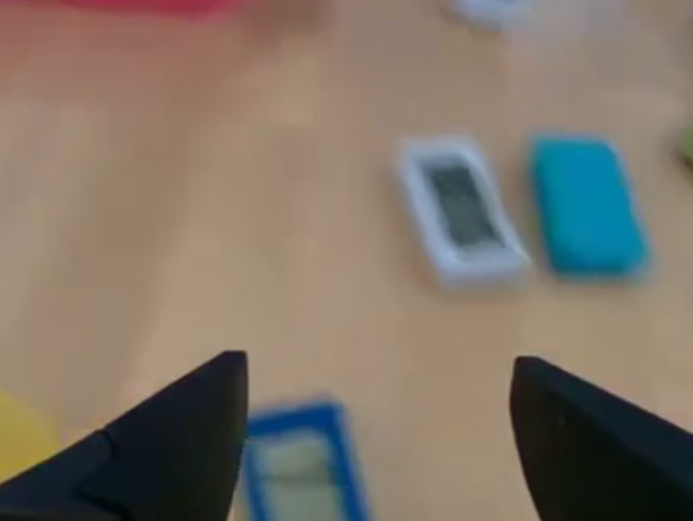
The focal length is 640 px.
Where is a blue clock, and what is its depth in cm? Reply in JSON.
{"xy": [309, 518], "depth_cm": 18.9}
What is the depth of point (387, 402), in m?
0.222
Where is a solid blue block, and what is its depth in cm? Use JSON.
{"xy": [593, 232], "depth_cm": 24.5}
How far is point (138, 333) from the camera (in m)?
0.230
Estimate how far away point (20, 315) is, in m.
0.230
